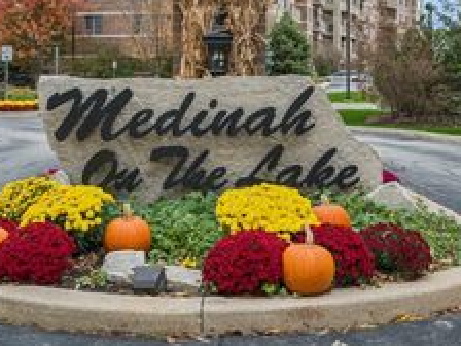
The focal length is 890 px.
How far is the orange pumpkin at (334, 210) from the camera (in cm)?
786.3
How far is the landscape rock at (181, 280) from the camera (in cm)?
626.6
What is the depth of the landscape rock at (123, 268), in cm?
651.2
